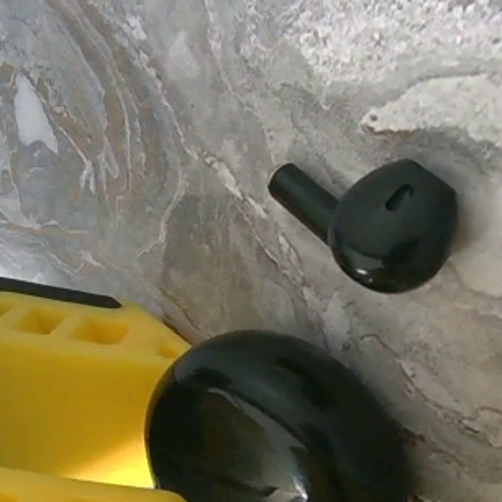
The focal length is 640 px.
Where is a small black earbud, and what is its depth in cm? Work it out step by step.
Location: (387, 232)
Opposite edges: (362, 177), (366, 285)
Size in pixels = √((366 - 362)² + (285 - 177)²) = 108 px
Real size ≈ 1.4 cm
Distance from the camera = focal length · real size / size in pixels = 640 · 1.4 / 108 = 8.3 cm
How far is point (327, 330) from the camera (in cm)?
10.6
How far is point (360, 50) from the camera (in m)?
0.083
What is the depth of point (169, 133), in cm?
11.9
